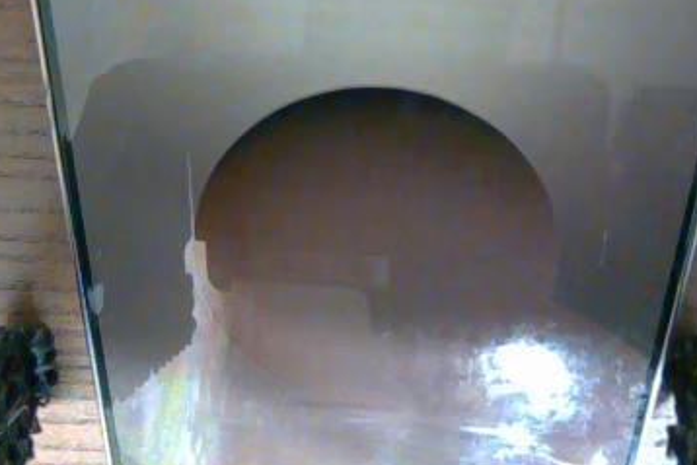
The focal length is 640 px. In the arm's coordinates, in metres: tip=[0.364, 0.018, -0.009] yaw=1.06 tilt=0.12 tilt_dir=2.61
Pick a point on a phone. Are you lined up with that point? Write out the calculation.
Phone: at (394, 4)
Spot straight below the gripper: (364, 368)
Offset right in the image ~ 0.003 m
Offset up in the image ~ 0.053 m
Image right, in the arm's axes = (cos(yaw), sin(yaw)) = (cos(1.06), sin(1.06)) = (0.489, 0.872)
Image up, in the arm's axes = (-sin(yaw), cos(yaw)) = (-0.872, 0.489)
Move = offset right * image right + offset up * image up = 0.003 * (0.489, 0.872) + 0.053 * (-0.872, 0.489) = (-0.045, 0.029) m
New position = tip + move = (0.364, 0.018) + (-0.045, 0.029) = (0.319, 0.047) m
Length of the move = sqrt((-0.045)**2 + 0.029**2) = 0.054 m
Lined up (within 0.02 m)? 0.054 >= 0.02, so no
